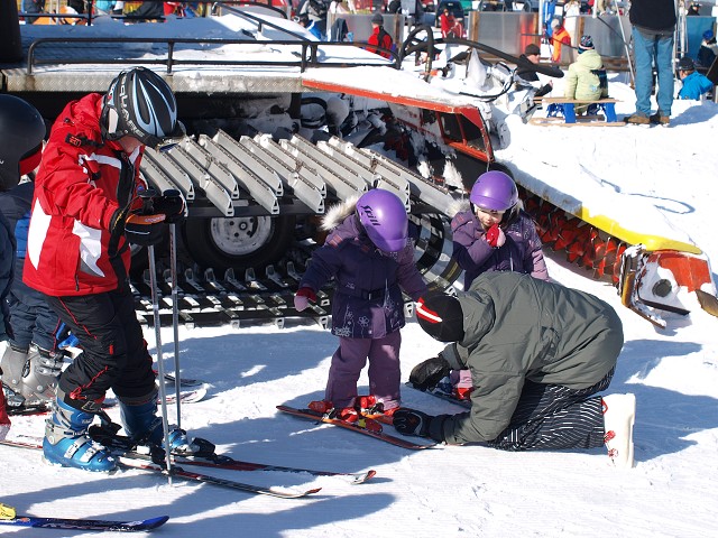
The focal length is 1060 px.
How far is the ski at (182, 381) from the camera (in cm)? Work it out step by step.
Edge pixels: (155, 375), (205, 385)
Real span: about 29.0 cm
Span in pixels = sqrt((205 - 155)^2 + (385 - 375)^2) = 51 px
Depth = focal length * real span / span in pixels = 1060 * 29.0 / 51 = 602.7 cm
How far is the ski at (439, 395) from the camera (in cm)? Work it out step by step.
Edge pixels: (406, 385), (470, 408)
Real span: about 39.5 cm
Span in pixels = sqrt((470 - 406)^2 + (408 - 385)^2) = 68 px
Depth = focal length * real span / span in pixels = 1060 * 39.5 / 68 = 615.7 cm
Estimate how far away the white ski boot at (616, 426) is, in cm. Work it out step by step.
Edge pixels: (618, 393), (618, 467)
Real span: about 35.3 cm
Span in pixels = 467 - 393 = 74 px
Depth = focal length * real span / span in pixels = 1060 * 35.3 / 74 = 505.6 cm
